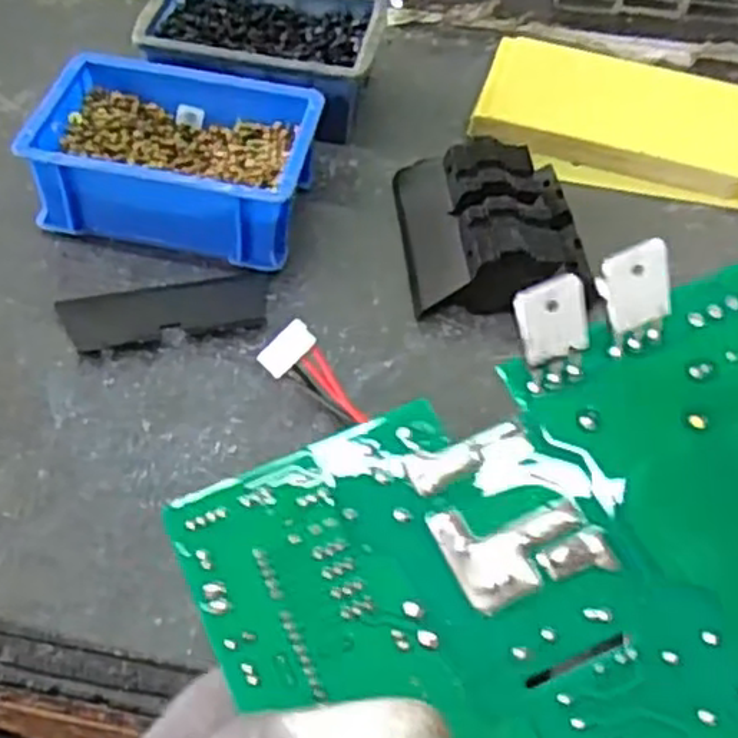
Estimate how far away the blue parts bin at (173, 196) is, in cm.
50.2
